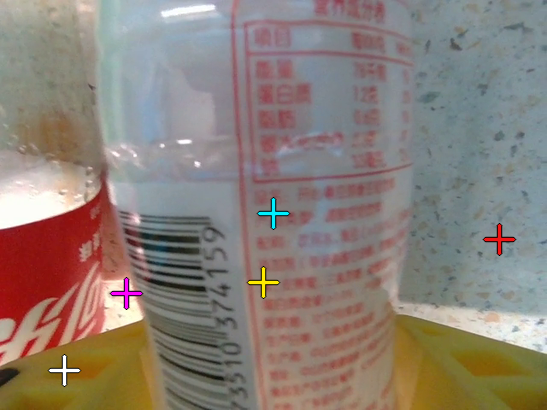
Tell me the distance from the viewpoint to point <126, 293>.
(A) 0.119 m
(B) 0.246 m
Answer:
(A) 0.119 m
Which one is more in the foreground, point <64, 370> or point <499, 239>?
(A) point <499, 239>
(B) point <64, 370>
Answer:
(B) point <64, 370>
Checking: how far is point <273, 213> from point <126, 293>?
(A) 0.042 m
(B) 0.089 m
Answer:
(B) 0.089 m
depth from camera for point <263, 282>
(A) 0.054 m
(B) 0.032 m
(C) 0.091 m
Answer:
(A) 0.054 m
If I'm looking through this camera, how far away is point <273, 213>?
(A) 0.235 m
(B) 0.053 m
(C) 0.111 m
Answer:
(B) 0.053 m
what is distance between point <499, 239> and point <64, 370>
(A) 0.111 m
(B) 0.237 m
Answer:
(A) 0.111 m
